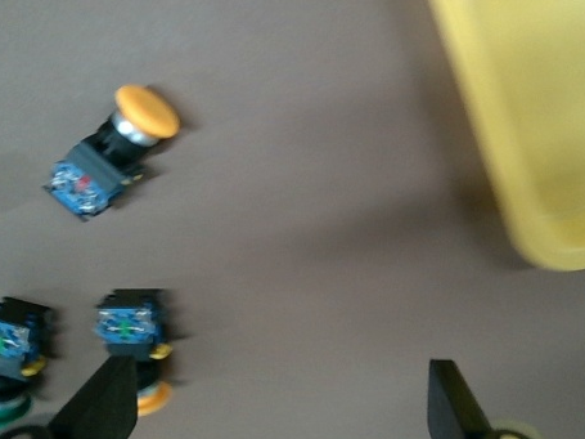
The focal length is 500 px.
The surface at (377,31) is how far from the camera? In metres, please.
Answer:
Depth: 0.283 m.
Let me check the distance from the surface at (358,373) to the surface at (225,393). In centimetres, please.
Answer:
Looks like 9.6 cm.
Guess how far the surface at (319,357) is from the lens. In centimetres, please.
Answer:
The camera is 35.3 cm from the surface at (319,357).
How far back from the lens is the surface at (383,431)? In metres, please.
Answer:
0.368 m from the camera.
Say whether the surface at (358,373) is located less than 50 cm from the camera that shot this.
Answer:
yes
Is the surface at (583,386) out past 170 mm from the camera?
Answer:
yes
